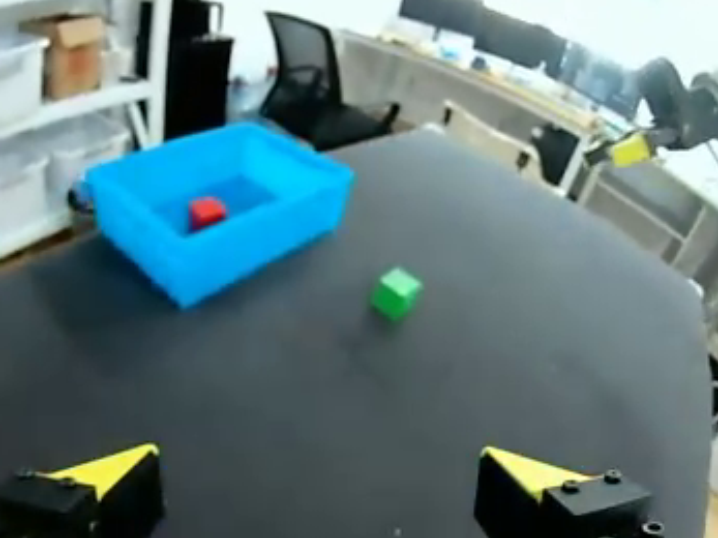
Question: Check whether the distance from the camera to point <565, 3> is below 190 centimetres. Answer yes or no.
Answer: no

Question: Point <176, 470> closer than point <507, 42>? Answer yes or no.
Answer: yes

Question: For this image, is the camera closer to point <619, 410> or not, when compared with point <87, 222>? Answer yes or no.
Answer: yes

